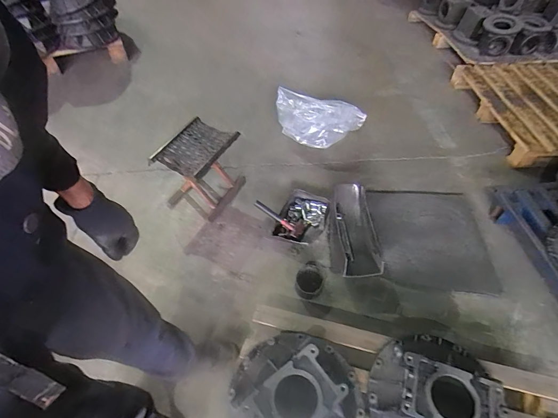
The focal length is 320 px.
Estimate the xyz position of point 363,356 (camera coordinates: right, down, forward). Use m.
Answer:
(0.267, 0.467, 1.014)

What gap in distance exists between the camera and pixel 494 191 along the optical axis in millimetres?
1441

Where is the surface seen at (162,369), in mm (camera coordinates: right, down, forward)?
(-333, 459, 917)

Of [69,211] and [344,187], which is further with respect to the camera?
[344,187]

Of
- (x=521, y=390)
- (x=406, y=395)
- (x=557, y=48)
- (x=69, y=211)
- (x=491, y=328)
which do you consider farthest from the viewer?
(x=557, y=48)

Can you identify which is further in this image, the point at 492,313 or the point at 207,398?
the point at 492,313

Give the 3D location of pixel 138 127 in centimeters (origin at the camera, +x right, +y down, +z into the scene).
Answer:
(-90.6, -53.0, 207.9)

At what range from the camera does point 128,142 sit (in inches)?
78.07

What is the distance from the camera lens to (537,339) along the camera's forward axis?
1116 mm

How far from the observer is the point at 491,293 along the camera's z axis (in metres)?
1.222

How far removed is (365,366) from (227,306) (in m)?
0.526

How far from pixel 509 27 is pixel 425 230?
1458 mm

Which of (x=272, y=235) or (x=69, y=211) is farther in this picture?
(x=272, y=235)

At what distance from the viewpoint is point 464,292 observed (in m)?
1.239

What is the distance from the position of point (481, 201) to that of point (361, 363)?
3.162 feet

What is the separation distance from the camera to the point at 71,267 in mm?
501

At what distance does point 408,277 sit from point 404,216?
12.17 inches

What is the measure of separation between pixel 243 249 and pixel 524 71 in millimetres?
1893

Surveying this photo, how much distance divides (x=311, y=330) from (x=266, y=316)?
15.7cm

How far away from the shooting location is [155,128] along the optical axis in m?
2.077

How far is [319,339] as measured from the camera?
1028 millimetres

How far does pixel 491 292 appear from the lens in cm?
122.4

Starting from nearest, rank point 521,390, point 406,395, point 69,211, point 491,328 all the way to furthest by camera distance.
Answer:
point 69,211 < point 406,395 < point 521,390 < point 491,328
